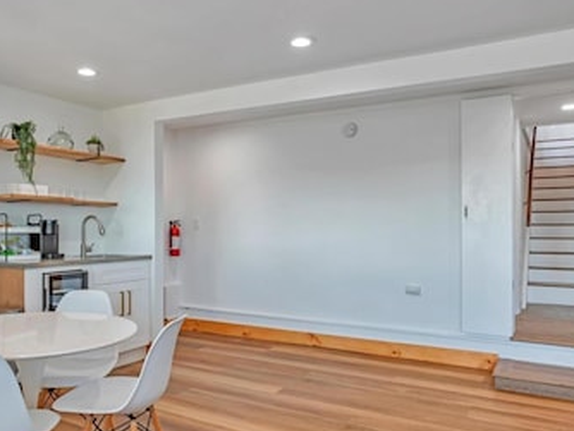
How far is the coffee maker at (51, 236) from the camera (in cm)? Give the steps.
Edge pixels: (48, 219), (51, 259)
Real span ~ 36.6 cm
Span in the image = sqrt((51 - 48)**2 + (259 - 219)**2) = 40 px
Focal length ~ 480 px
Distance from the camera = focal length * real span / span in the image = 480 * 36.6 / 40 = 439.2 cm
